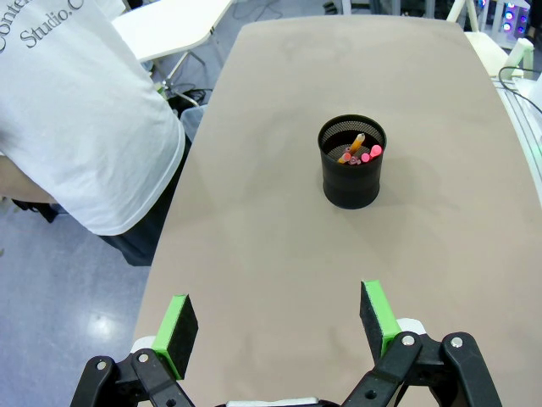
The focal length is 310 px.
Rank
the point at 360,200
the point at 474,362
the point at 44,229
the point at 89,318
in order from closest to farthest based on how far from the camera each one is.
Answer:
the point at 474,362 < the point at 360,200 < the point at 89,318 < the point at 44,229

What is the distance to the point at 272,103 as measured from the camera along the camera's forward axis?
1.826ft

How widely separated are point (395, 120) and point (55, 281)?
6.895 ft

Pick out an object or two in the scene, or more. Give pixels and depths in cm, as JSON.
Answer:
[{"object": "pen holder", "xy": [351, 173], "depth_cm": 34.6}, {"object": "pens", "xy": [367, 157], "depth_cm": 32.7}]

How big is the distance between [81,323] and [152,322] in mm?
1495

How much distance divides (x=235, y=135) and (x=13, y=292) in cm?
234.1

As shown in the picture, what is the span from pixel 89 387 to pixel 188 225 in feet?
1.276

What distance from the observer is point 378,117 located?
1.603ft

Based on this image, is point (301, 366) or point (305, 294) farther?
point (305, 294)

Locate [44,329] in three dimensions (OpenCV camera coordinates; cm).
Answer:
(-146.2, 76.1, 148.2)

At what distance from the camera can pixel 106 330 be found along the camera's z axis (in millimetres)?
1410

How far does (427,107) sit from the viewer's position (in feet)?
1.576

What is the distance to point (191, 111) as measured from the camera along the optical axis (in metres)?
1.840

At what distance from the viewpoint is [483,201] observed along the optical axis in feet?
1.232

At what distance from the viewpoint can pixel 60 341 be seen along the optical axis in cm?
142.4

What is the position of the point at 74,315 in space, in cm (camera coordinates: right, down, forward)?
(-118.0, 62.0, 149.2)

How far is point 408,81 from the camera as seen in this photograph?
51.9 centimetres

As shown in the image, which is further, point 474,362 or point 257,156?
point 257,156
